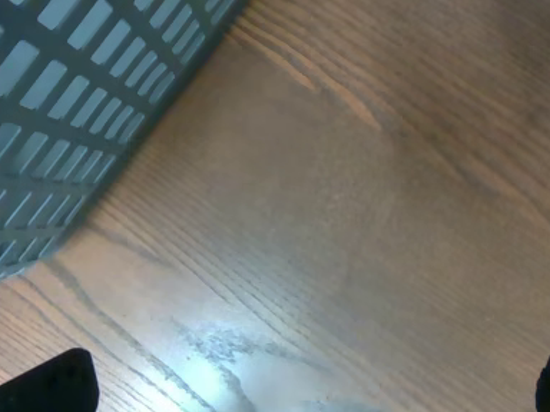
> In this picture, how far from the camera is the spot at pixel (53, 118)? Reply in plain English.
About 25.0 centimeters from the camera.
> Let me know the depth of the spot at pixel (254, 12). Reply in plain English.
Estimated at 38.7 centimeters.
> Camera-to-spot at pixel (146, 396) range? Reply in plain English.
It's 37.9 centimeters away.
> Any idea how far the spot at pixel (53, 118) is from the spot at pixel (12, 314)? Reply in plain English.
Estimated: 22.4 centimeters.
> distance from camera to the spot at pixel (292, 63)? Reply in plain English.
It's about 38.0 centimeters away.
